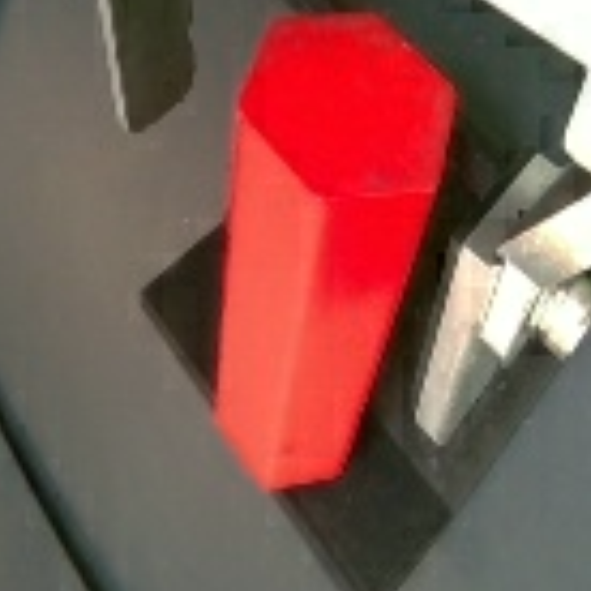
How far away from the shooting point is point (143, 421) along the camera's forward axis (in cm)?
29.5

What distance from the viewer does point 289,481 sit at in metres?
0.209

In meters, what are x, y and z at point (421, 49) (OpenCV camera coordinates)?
(0.042, -0.061, 0.229)

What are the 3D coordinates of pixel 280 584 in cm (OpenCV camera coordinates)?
(-0.6, 8.7, 26.2)

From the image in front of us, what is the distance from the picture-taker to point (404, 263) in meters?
0.156

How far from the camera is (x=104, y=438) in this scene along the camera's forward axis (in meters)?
0.308

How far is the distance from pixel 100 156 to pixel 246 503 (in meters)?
0.135

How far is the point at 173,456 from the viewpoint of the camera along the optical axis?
0.943 feet

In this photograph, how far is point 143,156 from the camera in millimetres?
290

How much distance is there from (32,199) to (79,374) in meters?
0.071

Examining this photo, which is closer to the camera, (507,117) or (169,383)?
(507,117)

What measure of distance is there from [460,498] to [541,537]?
0.086 feet

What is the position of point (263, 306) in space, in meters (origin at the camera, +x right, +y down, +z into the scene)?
(-0.008, 0.002, 0.167)

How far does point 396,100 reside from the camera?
0.499ft

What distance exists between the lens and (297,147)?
14.1cm

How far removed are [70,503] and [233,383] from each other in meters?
0.165

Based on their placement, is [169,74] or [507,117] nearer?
[169,74]

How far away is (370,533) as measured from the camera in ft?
0.701

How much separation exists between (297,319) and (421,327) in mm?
76

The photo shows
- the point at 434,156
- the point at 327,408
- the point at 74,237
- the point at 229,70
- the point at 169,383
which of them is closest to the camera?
the point at 434,156

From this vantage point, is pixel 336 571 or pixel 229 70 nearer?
pixel 336 571

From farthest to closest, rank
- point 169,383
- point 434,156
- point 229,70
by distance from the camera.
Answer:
1. point 169,383
2. point 229,70
3. point 434,156

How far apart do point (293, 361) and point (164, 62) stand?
0.204 feet
